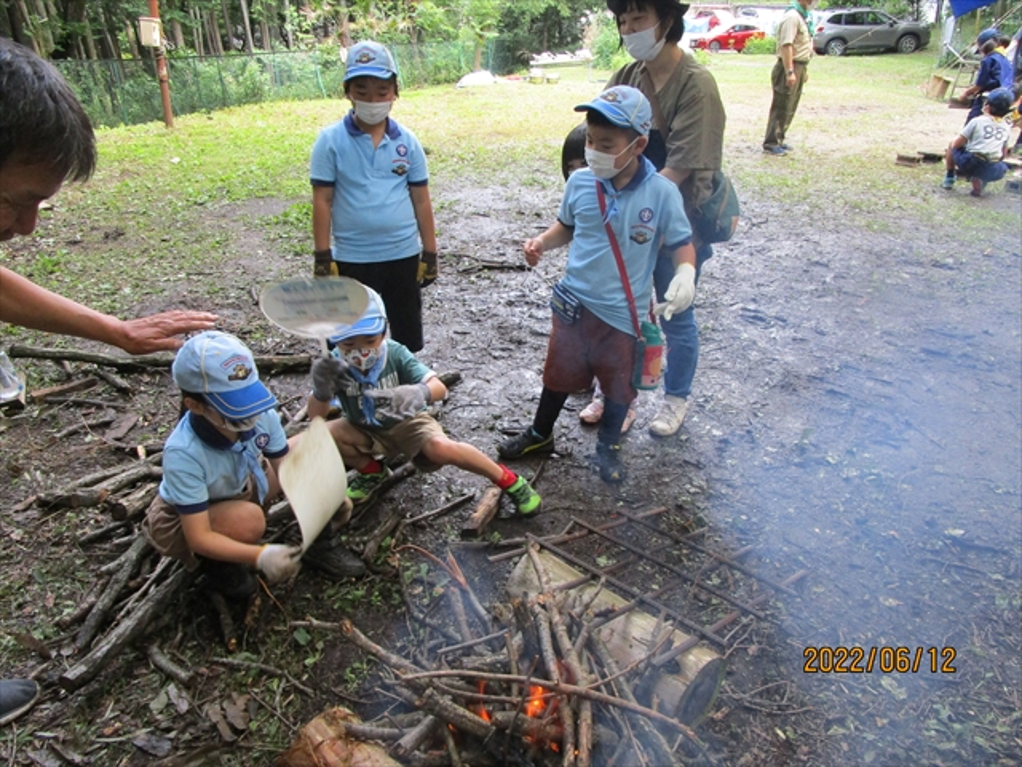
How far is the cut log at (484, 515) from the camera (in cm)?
319.3
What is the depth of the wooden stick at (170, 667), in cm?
245.7
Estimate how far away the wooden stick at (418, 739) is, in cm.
194.1
